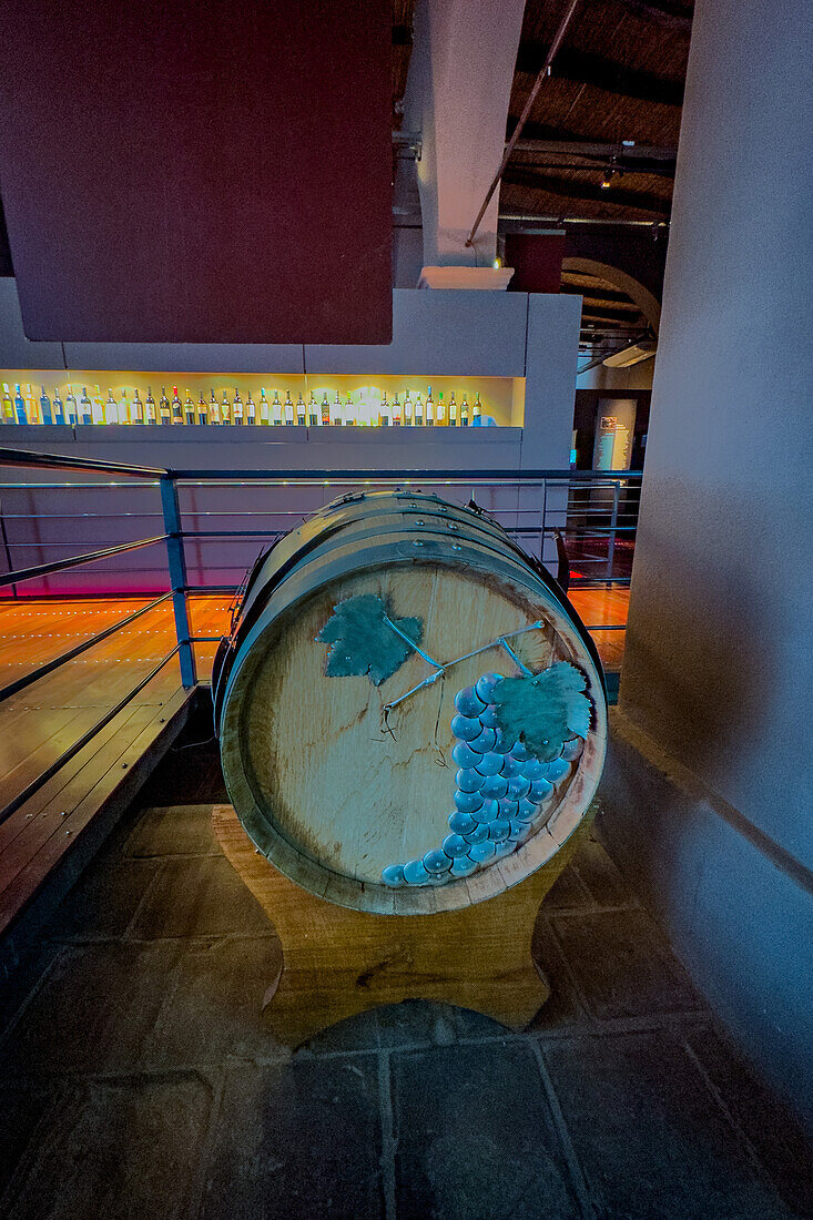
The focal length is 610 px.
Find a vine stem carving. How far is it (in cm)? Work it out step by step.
Location: (457, 660)
Endpoints: (384, 705), (544, 627)
Apparent size = sqrt((544 - 384)**2 + (705 - 627)**2) = 178 px
True size ~ 27.9 cm
Distance from the camera = focal length * true size / apparent size = 610 * 27.9 / 178 = 95.6 cm
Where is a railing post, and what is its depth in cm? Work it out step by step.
Location: (179, 577)
Endpoints: (166, 475), (189, 687)
Apparent size = sqrt((189 - 166)**2 + (687 - 475)**2) = 213 px
True size ~ 78.7 cm
Distance from the camera = focal length * true size / apparent size = 610 * 78.7 / 213 = 225.4 cm
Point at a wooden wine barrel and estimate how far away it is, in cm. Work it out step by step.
Location: (396, 715)
Endpoints: (363, 496), (450, 910)
Apparent size = sqrt((450 - 363)**2 + (910 - 496)**2) = 423 px
True size ~ 67.8 cm
Distance from the camera = focal length * true size / apparent size = 610 * 67.8 / 423 = 97.8 cm
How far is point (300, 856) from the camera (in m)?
1.028
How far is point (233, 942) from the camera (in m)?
1.467
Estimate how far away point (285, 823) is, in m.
1.016
